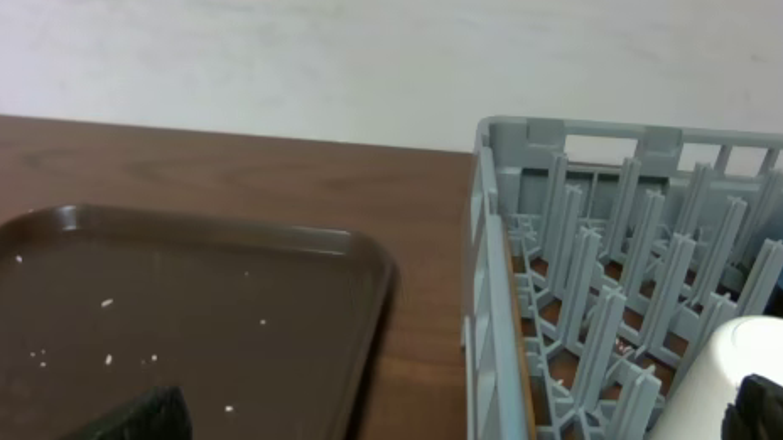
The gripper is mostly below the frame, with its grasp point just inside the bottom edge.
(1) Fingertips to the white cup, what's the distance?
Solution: 166 mm
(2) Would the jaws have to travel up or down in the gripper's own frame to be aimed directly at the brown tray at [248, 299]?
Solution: down
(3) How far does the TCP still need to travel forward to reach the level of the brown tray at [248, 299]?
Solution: 246 mm
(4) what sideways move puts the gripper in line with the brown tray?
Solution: left by 138 mm
